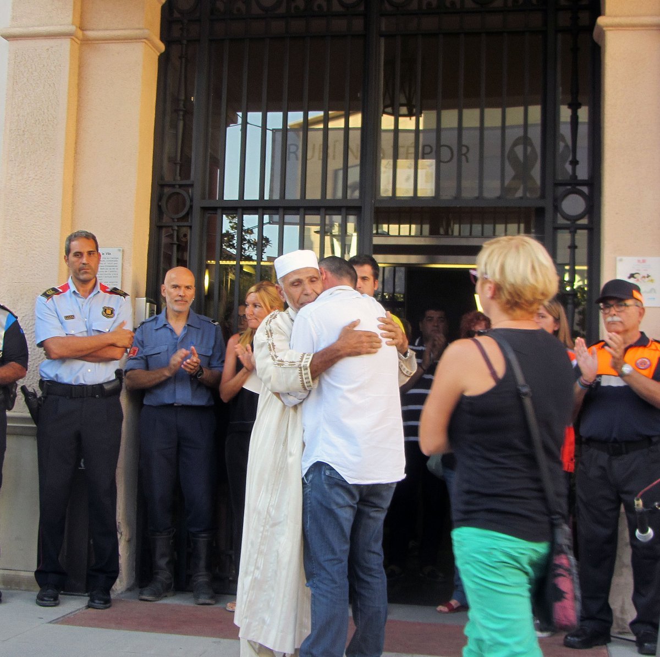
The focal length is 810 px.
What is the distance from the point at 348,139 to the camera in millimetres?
5684

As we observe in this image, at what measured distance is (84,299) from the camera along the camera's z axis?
16.6 ft

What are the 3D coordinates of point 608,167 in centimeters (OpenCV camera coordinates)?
(171, -99, 498)

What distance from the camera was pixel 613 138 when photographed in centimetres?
497

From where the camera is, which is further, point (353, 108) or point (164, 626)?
point (353, 108)

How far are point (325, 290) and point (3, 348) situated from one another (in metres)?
2.32

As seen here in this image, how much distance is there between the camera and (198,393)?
5188mm

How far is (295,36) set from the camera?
5.76m

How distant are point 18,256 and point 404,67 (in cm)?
294

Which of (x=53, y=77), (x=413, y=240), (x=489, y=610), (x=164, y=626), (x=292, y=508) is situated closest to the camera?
(x=489, y=610)

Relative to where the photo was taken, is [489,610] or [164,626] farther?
[164,626]

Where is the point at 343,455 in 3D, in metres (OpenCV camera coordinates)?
(0.06, 0.52, 3.33)

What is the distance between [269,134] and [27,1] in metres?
1.85

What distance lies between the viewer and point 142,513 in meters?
5.48

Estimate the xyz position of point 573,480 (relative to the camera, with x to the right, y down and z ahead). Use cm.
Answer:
(154, 96, 513)

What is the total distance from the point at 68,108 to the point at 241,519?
2.95 metres

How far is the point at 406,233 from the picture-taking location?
6.44 metres

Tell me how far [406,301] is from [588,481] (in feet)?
14.9

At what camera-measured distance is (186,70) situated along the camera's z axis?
5.92 m

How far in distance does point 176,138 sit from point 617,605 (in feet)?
13.9

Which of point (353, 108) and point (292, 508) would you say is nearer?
point (292, 508)

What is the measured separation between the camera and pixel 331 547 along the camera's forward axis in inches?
131

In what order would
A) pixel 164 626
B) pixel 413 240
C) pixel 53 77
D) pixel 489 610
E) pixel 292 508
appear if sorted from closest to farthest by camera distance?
pixel 489 610 → pixel 292 508 → pixel 164 626 → pixel 53 77 → pixel 413 240
